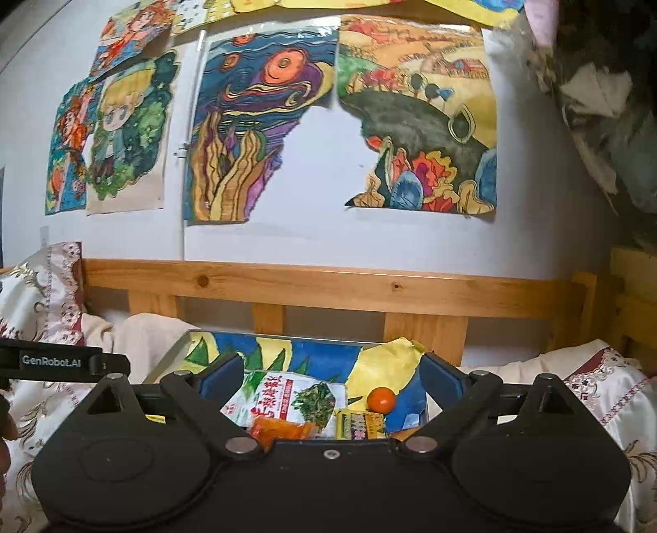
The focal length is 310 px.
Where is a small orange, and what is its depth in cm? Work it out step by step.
Position in the image: (382, 400)
Edges: (367, 396), (395, 403)
Apparent span = √((395 - 367)² + (403 - 396)²) = 29 px
Real span ≈ 3.2 cm
Distance = focal length × real span / apparent span = 310 × 3.2 / 29 = 34.2 cm
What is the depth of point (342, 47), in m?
0.403
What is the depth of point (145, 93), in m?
0.463
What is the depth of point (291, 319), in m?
0.438
